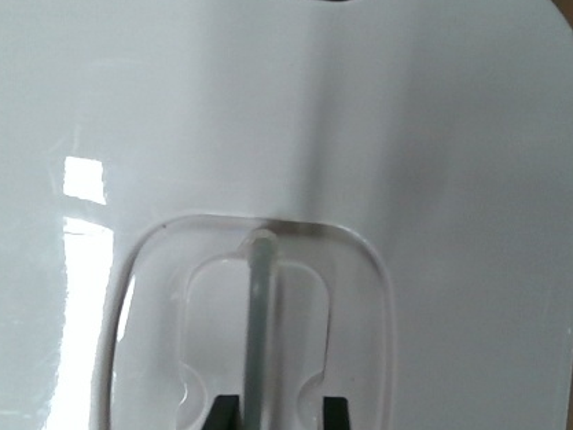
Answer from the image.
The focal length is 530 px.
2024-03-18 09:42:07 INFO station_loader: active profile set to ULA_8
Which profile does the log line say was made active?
The log line says the active profile was set to ULA_8.
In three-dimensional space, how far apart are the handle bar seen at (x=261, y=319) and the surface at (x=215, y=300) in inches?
0.7 inches
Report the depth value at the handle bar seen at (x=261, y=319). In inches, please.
7.1 inches
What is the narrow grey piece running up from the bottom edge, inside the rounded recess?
It is a straight bar that looks like a handle set into the recess.
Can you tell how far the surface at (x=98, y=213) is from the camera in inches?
7.2 inches
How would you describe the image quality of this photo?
Soft and slightly blurry, with bright glare on the left
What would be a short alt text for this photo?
Glossy white surface with a recessed handle
